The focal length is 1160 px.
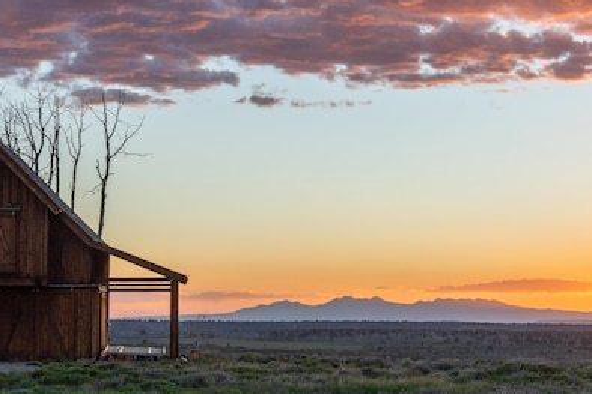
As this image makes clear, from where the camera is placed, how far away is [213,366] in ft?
128

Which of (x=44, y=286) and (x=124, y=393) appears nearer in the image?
(x=124, y=393)

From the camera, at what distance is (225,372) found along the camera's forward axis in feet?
117

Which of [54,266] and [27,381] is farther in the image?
[54,266]

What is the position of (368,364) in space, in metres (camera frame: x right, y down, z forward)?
(2.77, 6.42, 44.58)

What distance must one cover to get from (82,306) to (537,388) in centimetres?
1812

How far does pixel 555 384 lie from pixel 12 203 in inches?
786

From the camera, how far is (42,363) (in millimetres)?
39966

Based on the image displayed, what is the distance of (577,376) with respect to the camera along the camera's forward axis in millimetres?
34726

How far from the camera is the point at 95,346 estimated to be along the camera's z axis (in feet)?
142

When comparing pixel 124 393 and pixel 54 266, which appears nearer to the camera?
pixel 124 393

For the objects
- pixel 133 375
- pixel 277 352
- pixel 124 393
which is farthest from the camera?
pixel 277 352

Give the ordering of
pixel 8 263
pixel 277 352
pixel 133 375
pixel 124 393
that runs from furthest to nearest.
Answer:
1. pixel 277 352
2. pixel 8 263
3. pixel 133 375
4. pixel 124 393

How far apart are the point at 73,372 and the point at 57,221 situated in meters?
9.97

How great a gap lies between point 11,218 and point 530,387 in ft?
64.1

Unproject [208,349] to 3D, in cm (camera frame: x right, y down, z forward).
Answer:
(-567, 992, 7581)

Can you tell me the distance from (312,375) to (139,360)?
32.3 ft

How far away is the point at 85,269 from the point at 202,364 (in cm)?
592

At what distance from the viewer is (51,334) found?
42.1m

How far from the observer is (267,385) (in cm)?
3134

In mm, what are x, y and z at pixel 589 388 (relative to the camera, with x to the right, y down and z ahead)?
(7734, 5056, 30634)

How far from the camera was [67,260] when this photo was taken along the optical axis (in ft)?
139

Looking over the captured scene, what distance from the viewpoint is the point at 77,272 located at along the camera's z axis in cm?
4230
